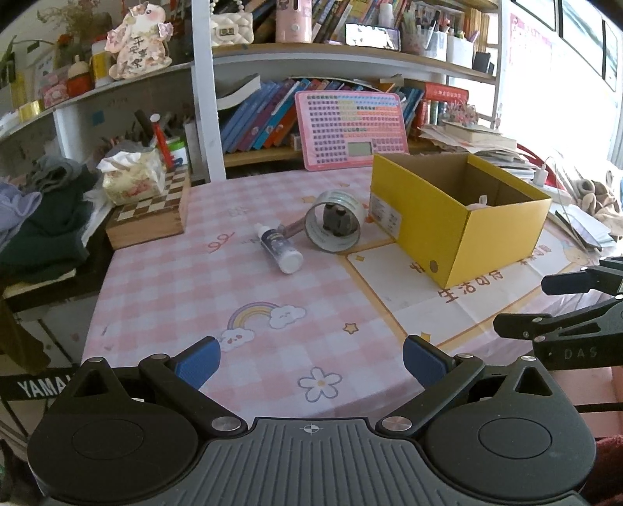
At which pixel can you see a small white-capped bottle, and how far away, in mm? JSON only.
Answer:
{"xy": [279, 247], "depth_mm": 374}

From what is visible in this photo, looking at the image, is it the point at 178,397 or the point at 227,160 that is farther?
the point at 227,160

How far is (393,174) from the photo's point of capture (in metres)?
0.402

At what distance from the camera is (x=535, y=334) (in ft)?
0.466

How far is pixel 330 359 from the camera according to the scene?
0.277m

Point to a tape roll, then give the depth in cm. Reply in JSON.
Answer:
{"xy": [335, 224], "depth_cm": 44.3}

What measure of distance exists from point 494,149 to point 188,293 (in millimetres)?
813

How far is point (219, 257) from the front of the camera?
16.26 inches

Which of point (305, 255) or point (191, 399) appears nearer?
point (191, 399)

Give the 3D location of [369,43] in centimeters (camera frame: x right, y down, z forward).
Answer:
(14.7, -58.8, 57.7)

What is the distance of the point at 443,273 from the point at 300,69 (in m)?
0.768

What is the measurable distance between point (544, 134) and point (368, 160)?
58.74 inches

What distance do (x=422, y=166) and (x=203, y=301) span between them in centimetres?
42.3

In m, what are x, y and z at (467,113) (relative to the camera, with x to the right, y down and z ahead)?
(0.544, -0.551, 0.811)

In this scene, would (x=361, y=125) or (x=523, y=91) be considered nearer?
(x=361, y=125)

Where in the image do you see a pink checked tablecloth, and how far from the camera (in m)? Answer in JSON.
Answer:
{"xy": [186, 280], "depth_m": 0.371}

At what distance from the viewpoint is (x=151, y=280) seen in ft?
1.219

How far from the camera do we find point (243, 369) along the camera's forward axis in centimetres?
26.6

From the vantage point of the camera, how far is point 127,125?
69.6 centimetres

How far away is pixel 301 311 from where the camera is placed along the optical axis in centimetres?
32.8
